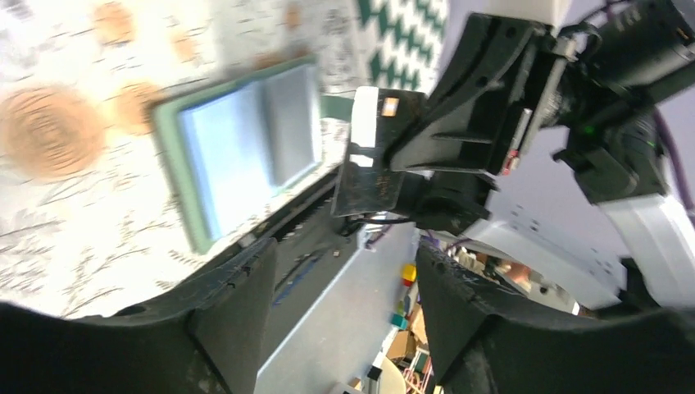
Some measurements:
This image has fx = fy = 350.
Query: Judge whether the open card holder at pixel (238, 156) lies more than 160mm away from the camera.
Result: Yes
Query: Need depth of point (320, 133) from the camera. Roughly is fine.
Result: 349mm
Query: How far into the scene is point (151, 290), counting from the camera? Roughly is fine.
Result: 216mm
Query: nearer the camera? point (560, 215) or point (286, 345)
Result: Point (286, 345)
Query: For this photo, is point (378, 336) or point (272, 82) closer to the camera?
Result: Point (272, 82)
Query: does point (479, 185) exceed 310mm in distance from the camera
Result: Yes
